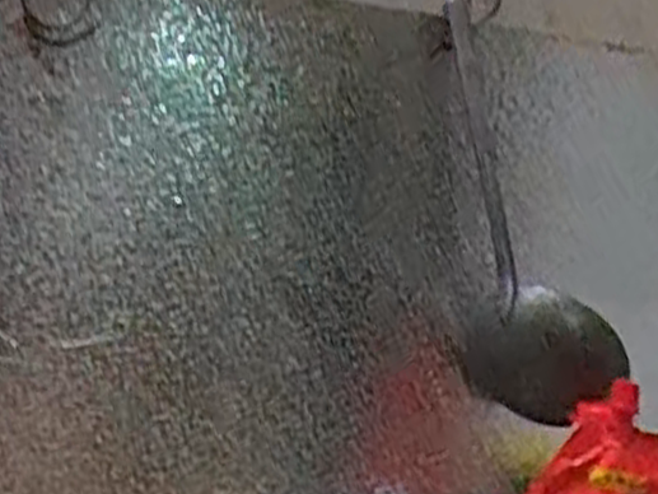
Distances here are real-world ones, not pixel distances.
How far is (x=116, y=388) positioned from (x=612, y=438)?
33.1 centimetres

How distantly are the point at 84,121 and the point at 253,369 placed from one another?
0.214 meters

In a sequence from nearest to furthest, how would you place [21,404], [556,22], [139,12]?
1. [139,12]
2. [21,404]
3. [556,22]

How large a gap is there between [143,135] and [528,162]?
0.945 ft

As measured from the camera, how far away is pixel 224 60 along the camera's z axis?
68.3 centimetres

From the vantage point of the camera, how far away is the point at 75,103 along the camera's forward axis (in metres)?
0.712

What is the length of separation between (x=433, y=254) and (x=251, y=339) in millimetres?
152

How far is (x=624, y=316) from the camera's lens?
810mm

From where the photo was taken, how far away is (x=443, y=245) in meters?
0.767

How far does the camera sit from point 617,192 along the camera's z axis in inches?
31.45

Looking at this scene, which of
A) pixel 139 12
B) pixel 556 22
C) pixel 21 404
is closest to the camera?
pixel 139 12

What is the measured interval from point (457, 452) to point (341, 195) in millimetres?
214

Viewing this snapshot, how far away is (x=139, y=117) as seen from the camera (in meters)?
0.677

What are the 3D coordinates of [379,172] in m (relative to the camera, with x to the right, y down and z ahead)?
(0.037, -0.054, 0.741)

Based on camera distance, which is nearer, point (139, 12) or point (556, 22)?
point (139, 12)

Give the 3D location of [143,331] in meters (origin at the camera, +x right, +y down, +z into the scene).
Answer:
(-0.130, 0.059, 0.702)

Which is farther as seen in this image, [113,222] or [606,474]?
[113,222]

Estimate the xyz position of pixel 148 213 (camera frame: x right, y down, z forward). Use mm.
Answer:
(-126, -24, 701)

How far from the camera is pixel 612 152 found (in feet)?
2.606

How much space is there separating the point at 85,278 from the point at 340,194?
0.191 m

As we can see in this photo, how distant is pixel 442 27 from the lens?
2.388 feet

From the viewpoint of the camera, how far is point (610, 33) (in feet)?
2.566

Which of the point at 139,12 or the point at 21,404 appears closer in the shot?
the point at 139,12
